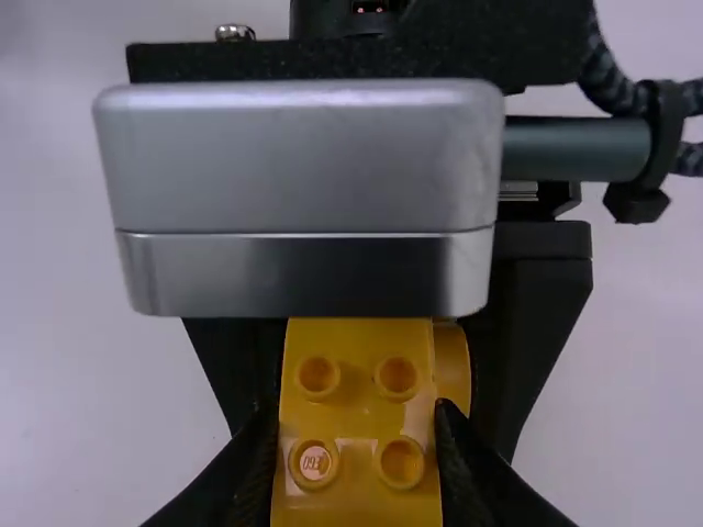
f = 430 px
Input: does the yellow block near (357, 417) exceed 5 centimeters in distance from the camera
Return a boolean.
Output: True
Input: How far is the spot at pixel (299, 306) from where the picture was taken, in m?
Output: 0.063 meters.
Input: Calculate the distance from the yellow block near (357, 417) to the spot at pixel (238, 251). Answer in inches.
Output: 1.7 inches.
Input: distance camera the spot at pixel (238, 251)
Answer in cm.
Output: 6.1 centimeters.
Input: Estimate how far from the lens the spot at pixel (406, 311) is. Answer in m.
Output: 0.063 meters.
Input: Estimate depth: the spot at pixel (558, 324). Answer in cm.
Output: 10.3 centimeters.
